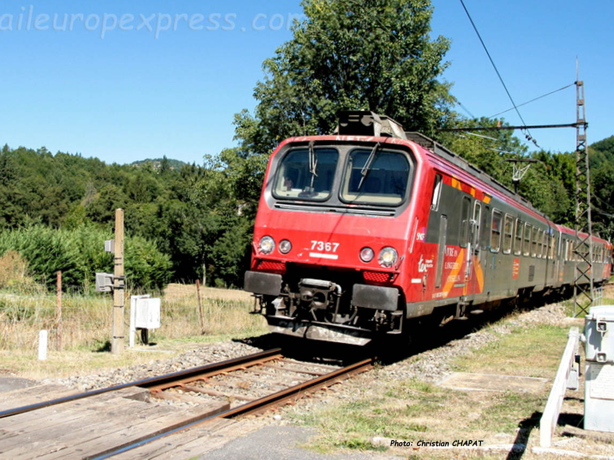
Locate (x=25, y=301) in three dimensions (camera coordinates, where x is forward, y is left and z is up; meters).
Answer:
(16.26, 6.97, -1.76)

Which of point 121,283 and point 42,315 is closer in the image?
point 121,283

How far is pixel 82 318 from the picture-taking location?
47.5 ft

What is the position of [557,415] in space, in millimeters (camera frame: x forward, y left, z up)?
(5436, -2101, -1553)

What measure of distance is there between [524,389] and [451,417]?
2.06 m

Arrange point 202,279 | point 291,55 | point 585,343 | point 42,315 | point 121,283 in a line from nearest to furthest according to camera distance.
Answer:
1. point 585,343
2. point 121,283
3. point 42,315
4. point 291,55
5. point 202,279

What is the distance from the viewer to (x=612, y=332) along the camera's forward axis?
5859 millimetres

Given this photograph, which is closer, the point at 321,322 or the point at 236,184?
the point at 321,322

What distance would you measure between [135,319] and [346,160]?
15.7 feet

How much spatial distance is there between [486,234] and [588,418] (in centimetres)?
716

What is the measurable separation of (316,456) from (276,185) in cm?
547

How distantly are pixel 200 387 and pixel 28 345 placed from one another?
5.10 meters

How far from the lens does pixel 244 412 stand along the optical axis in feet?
21.8

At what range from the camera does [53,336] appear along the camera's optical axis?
505 inches

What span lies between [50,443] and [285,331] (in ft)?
15.8

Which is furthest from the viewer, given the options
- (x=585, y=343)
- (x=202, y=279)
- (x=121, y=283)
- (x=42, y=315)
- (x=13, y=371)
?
(x=202, y=279)

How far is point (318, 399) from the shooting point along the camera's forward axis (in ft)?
25.2

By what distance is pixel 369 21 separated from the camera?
27.7 meters

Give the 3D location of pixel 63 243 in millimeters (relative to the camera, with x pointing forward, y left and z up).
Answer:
(36315, 13444, -728)

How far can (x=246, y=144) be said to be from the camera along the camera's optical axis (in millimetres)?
32928

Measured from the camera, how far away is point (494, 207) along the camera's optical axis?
13.4 meters

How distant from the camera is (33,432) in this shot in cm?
551

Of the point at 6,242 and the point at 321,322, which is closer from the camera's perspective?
the point at 321,322
